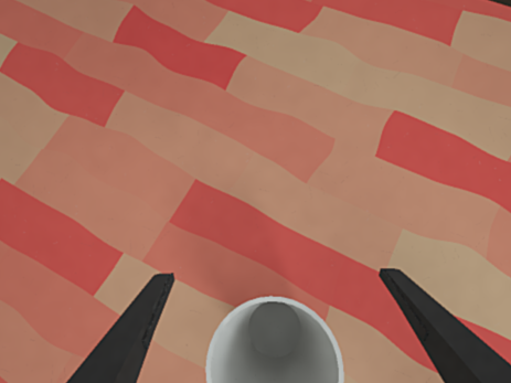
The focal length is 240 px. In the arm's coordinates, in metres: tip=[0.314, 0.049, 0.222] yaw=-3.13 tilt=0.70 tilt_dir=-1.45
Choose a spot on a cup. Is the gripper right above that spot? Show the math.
Cup: at (275, 372)
Where the gripper would land if lowered straight down: (276, 269)
Gap right in the image ≈ -0.004 m
Gap up in the image ≈ -0.092 m
Image right, in the arm's axes = (cos(yaw), sin(yaw)) = (cos(-3.13), sin(-3.13)) = (-1.000, -0.012)
Image up, in the arm's axes = (-sin(yaw), cos(yaw)) = (0.012, -1.000)
Move = gap right × image right + gap up × image up = -0.004 × (-1.000, -0.012) + (-0.092) × (0.012, -1.000) = (0.003, 0.092) m
Goal = tip + move = (0.314, 0.049) + (0.003, 0.092) = (0.317, 0.141) m
Length of the move = √(0.003² + 0.092²) = 0.092 m
Lined up (within 0.02 m)? 0.092 ≥ 0.02, so no
